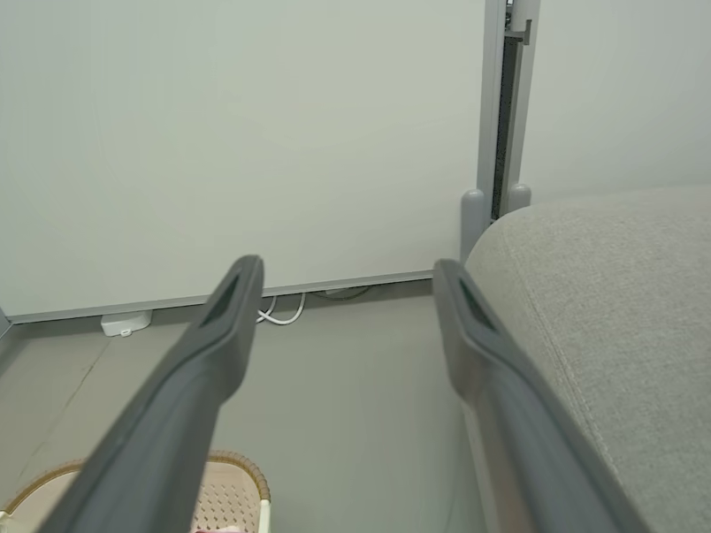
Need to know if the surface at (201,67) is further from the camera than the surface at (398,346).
No.
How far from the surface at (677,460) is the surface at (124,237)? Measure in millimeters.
811 millimetres.
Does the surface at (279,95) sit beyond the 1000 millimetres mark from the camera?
No.
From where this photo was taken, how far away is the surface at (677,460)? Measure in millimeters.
227 millimetres.
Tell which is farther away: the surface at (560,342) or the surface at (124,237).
The surface at (124,237).
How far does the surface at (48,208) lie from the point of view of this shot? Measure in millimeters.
722 millimetres.
